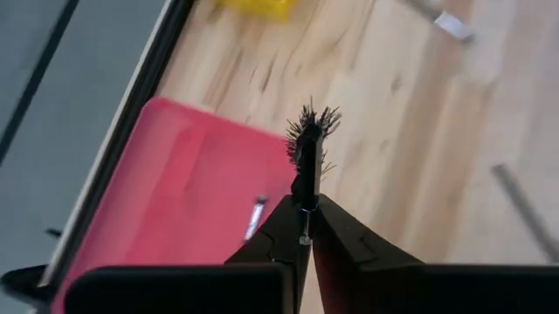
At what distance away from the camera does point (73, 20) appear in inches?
61.22

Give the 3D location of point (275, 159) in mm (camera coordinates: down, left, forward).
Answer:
(-1, 7, 342)

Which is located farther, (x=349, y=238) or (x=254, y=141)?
(x=254, y=141)

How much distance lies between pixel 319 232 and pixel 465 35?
0.367m

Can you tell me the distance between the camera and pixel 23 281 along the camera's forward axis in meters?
0.340

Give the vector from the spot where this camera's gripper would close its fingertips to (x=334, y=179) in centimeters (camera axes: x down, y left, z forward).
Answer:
(0.3, -5.2, 21.7)

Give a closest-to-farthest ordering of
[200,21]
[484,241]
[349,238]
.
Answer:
[349,238]
[484,241]
[200,21]

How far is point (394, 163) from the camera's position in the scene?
0.319 metres

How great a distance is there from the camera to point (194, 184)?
35.3 cm

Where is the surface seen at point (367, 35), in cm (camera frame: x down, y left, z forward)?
(-15.7, -10.8, 35.4)

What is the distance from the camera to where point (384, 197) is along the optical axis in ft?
1.031

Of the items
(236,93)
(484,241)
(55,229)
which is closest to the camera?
(484,241)

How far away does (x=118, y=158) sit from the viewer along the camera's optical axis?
36.3 centimetres

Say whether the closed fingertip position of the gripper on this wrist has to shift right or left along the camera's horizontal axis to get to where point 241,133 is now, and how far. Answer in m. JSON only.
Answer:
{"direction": "left", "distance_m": 0.057}

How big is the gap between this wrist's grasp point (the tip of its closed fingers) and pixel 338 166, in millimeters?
227

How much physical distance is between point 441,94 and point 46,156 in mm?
1750

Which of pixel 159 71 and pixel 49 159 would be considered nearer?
pixel 159 71

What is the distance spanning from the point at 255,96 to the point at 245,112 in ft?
0.078

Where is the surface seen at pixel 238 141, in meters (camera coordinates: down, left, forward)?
(-0.022, 0.053, 0.352)

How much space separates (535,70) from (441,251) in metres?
0.230

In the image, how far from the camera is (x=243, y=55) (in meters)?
0.377

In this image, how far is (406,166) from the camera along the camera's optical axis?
317mm

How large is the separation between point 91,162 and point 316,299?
142.6 centimetres

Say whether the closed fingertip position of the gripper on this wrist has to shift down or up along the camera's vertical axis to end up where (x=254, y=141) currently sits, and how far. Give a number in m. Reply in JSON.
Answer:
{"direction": "up", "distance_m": 0.041}

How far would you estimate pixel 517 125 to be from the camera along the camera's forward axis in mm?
306

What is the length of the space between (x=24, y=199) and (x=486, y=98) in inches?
73.57

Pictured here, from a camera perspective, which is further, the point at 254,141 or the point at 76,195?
the point at 76,195
